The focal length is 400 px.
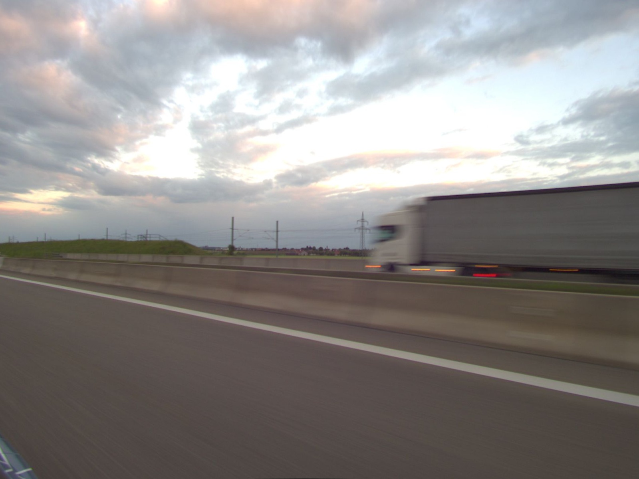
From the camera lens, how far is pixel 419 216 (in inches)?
766

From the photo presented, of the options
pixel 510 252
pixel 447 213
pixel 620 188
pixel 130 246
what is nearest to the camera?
pixel 620 188

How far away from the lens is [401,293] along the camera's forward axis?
6739mm

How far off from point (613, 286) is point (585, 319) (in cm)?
95

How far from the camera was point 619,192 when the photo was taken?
14480 millimetres

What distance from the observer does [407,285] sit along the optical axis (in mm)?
6732

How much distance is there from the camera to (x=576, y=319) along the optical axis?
5.16 metres

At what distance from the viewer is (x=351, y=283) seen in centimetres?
748

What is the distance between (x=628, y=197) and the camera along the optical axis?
1437cm

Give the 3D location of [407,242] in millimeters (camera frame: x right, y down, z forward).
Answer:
(4324, 155, 19768)

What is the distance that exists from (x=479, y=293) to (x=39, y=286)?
1495cm

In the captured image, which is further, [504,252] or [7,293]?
[504,252]

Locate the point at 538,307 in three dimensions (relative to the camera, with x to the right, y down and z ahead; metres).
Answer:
(2.93, 0.88, 5.43)

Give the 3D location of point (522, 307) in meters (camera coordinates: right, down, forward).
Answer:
(2.80, 0.92, 5.61)

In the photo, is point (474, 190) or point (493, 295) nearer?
point (493, 295)

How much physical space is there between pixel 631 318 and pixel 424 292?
8.58 ft

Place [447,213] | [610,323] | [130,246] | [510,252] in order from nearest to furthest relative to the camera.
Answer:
[610,323] < [510,252] < [447,213] < [130,246]

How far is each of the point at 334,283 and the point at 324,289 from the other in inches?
11.2

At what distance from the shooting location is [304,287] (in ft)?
26.8

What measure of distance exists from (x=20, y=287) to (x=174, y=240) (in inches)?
1879

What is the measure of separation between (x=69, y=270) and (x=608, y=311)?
18908mm

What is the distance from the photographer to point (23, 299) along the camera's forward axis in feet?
35.3

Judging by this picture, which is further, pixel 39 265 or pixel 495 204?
pixel 39 265
